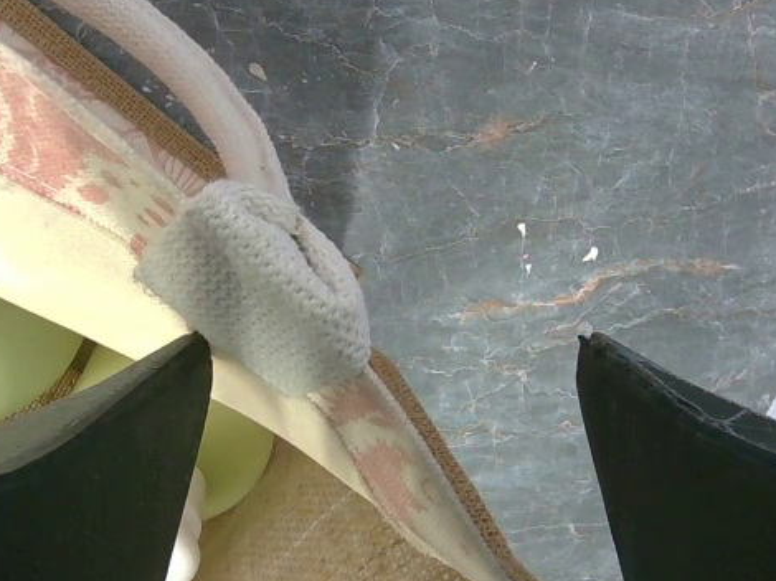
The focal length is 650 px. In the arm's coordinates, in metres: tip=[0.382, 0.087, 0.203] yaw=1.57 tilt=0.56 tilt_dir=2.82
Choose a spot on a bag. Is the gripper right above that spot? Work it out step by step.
Bag: at (30, 177)
Spot straight below the gripper: (319, 183)
Error right in the picture ≈ -0.072 m
Error up in the picture ≈ 0.043 m
Picture right, in the arm's axes = (cos(yaw), sin(yaw)) = (cos(1.57), sin(1.57)) = (0.001, 1.000)
Picture up, in the arm's axes = (-sin(yaw), cos(yaw)) = (-1.000, 0.001)
Move = error right * picture right + error up * picture up = -0.072 * (0.001, 1.000) + 0.043 * (-1.000, 0.001) = (-0.043, -0.072) m
Target = tip + move = (0.382, 0.087) + (-0.043, -0.072) = (0.339, 0.015) m
Distance to move = sqrt((-0.043)^2 + (-0.072)^2) = 0.084 m
Lined up (within 0.02 m)? 0.084 >= 0.02, so no
